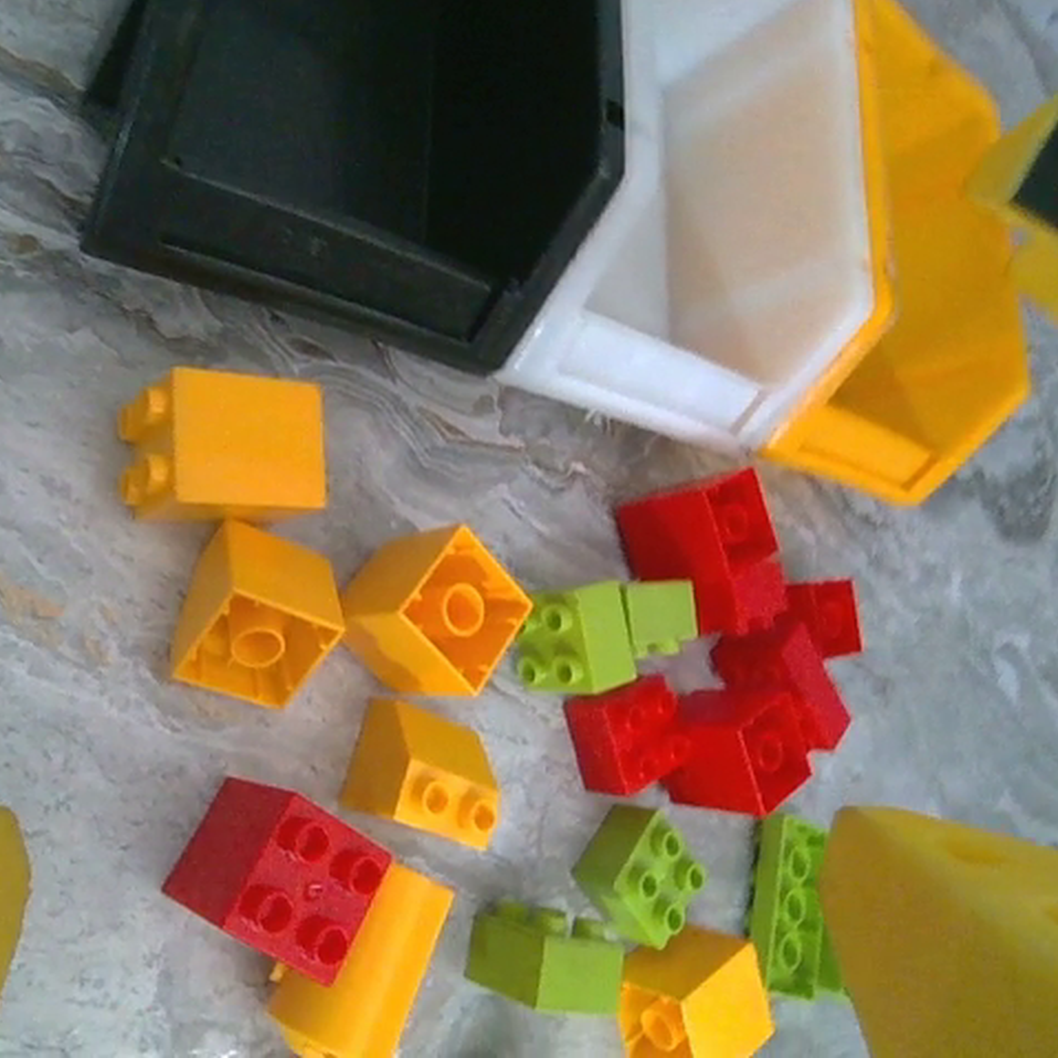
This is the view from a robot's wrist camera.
If the image were rotated by four quarter turns, would the black bin at 358,153 sit on the right or left?
=> left
A puck slides from the black bin at 358,153 horizontally toward the right border of the image. Will it go over the image's central vertical line?
=> yes
